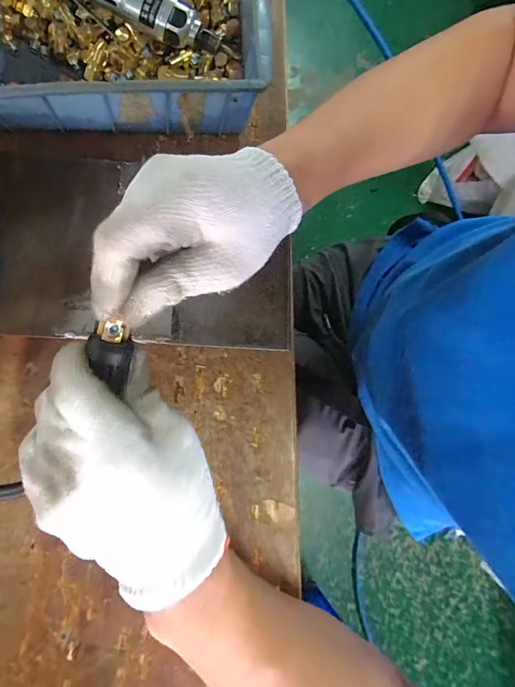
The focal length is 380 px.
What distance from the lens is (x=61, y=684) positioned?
0.315 m

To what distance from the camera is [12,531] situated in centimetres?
31.1

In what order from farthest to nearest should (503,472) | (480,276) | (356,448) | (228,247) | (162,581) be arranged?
1. (356,448)
2. (480,276)
3. (503,472)
4. (162,581)
5. (228,247)

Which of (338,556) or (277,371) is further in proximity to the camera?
(338,556)

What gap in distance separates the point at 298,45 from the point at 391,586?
158.8 centimetres

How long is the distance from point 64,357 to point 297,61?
1.400 meters

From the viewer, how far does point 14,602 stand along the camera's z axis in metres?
0.310

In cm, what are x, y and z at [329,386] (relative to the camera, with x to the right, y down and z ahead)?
(7.1, 3.8, 46.9)

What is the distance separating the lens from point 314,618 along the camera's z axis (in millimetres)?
324

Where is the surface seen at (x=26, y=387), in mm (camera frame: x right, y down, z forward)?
(-207, 36, 315)

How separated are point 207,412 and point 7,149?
1.065 ft

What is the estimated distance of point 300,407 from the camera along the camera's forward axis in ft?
1.506

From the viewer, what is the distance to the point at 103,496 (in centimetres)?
20.1

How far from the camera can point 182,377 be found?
34.4cm

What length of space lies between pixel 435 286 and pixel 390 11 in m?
1.673

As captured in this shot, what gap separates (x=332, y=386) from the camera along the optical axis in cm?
47.1

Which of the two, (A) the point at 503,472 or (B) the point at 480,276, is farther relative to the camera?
(B) the point at 480,276

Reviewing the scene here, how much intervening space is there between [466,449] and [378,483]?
0.668 ft

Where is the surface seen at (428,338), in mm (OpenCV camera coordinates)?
(129, -12, 343)

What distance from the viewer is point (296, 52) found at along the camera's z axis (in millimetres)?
1145

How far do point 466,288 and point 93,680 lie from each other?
0.413m

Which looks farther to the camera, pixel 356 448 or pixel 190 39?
pixel 356 448

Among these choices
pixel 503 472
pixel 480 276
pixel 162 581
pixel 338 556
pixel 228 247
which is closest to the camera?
pixel 228 247
